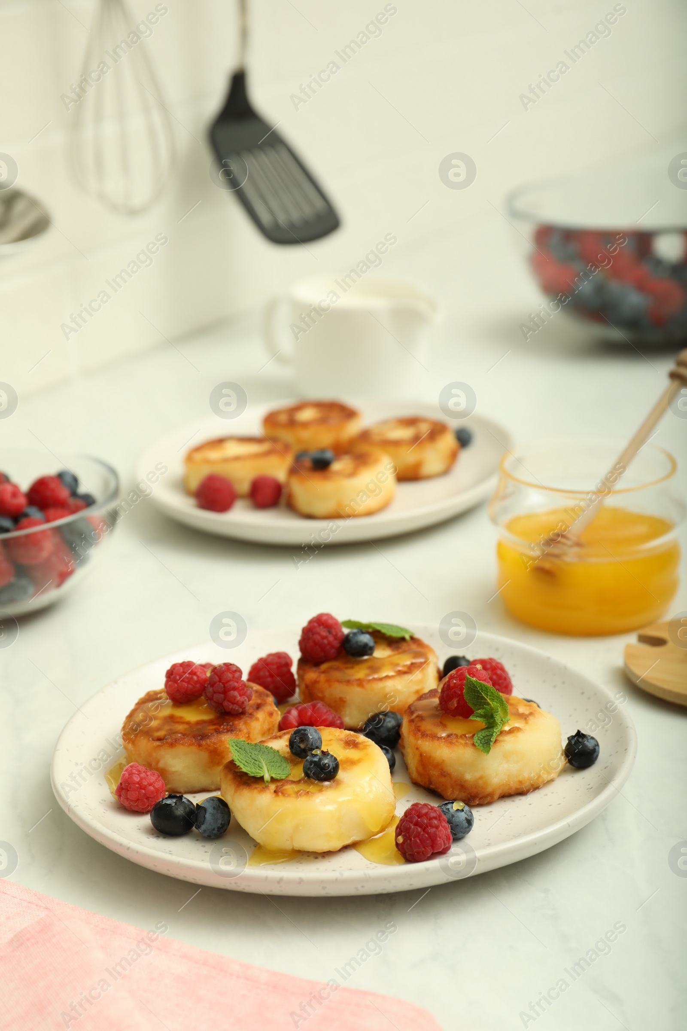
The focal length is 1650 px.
the fresh raspberry at (421, 833) width, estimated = 0.022 meters
the white plate at (348, 866) len = 0.237 meters
the golden brown pancake at (315, 799) est. width = 0.065 meters
width across the white ceramic pitcher = 0.113 meters
true width of the mint leaf at (485, 712) = 0.016 meters
